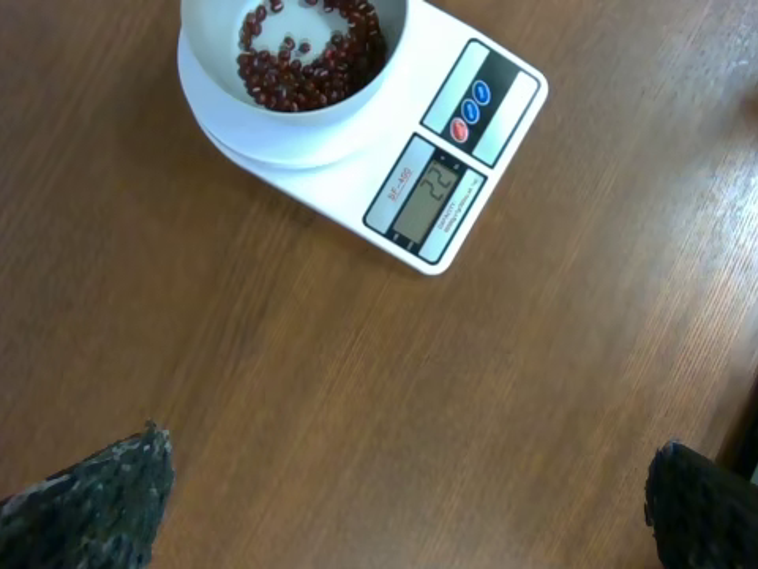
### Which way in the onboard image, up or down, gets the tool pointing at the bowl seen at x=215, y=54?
Up in the wrist-cam view.

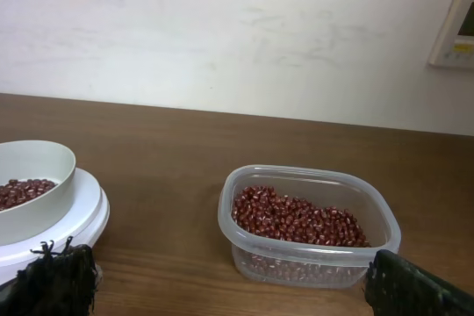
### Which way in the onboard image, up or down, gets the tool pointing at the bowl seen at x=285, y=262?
Down in the wrist-cam view.

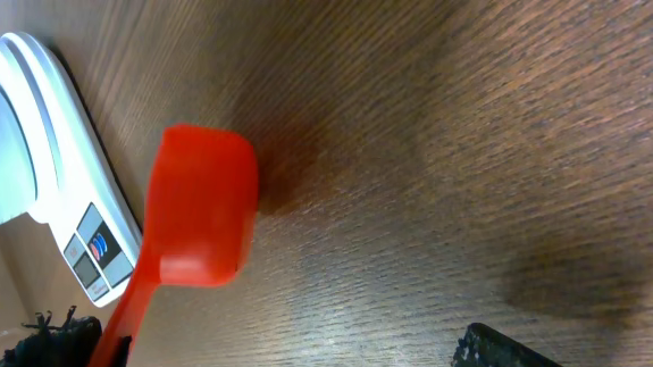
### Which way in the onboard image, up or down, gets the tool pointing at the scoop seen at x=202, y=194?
Up in the wrist-cam view.

